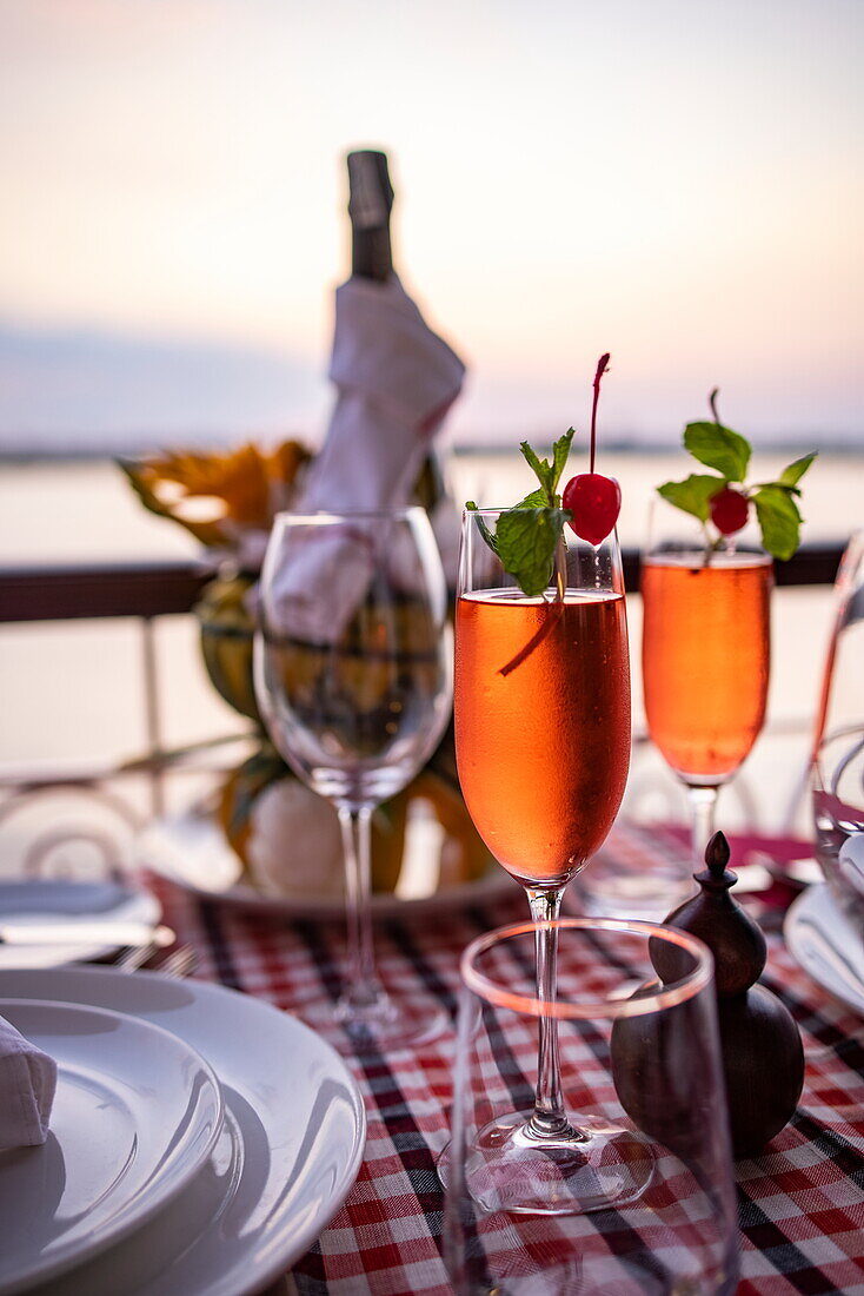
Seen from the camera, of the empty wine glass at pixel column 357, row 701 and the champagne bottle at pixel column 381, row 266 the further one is the champagne bottle.
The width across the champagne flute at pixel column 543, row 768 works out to 59 mm.
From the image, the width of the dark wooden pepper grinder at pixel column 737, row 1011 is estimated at 61 mm.
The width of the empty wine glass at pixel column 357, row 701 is 83 mm.
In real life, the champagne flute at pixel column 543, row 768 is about 251 mm long.
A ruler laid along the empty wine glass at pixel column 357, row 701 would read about 231 mm.
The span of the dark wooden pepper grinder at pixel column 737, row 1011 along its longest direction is 113 mm.
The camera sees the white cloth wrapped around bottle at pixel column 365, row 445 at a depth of 861 mm.
